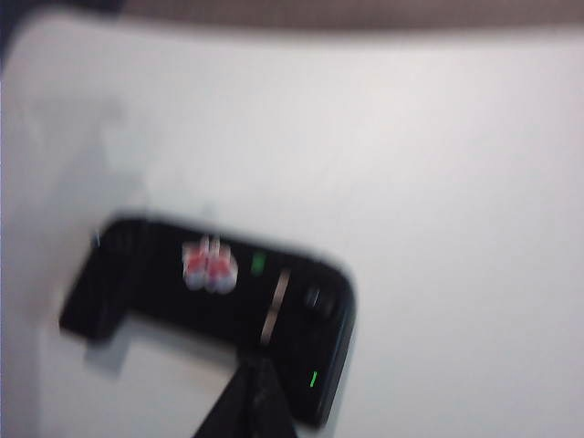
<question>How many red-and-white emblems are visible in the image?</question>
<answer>One emblem</answer>
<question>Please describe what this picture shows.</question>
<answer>The blurry picture shows a black, roughly U-shaped object with a red-and-white emblem and small green marks lying on a white surface, with a dark pointed shape, probably part of the gripper, at the bottom edge.</answer>
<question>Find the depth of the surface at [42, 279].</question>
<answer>~403 millimeters.</answer>
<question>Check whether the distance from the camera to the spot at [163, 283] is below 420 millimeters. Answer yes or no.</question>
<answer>Yes.</answer>
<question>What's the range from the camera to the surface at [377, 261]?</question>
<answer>~303 millimeters.</answer>
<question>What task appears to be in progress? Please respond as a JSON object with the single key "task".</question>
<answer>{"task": "approaching a black object on a white surface, possibly to grasp it"}</answer>
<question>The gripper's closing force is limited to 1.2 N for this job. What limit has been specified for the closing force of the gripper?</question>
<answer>The closing force of the gripper is limited to 1.2 N.</answer>
